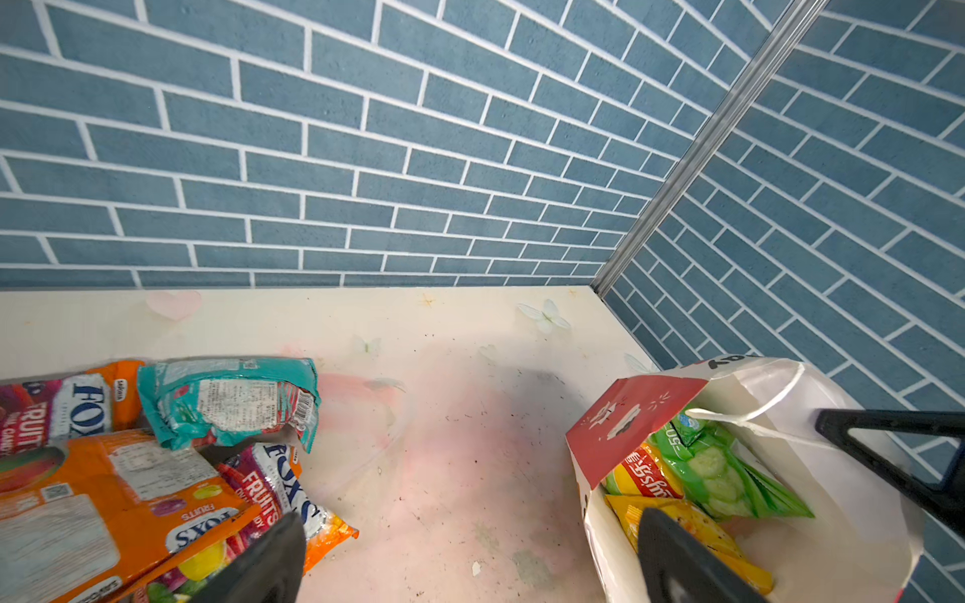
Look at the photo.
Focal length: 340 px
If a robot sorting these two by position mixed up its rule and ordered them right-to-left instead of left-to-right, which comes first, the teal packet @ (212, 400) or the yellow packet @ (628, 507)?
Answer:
The yellow packet
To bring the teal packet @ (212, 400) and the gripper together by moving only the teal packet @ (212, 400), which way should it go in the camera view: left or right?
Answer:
Right
